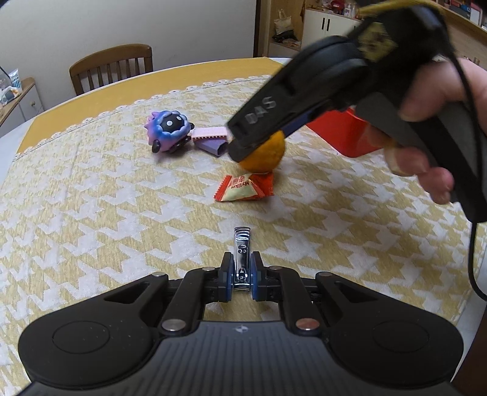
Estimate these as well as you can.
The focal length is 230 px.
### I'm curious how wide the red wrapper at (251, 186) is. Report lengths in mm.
22

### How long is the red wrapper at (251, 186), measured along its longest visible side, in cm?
5.1

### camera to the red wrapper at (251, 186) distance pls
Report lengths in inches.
8.0

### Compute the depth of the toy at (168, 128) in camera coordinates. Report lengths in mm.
228

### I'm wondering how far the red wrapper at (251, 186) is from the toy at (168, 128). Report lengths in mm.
112

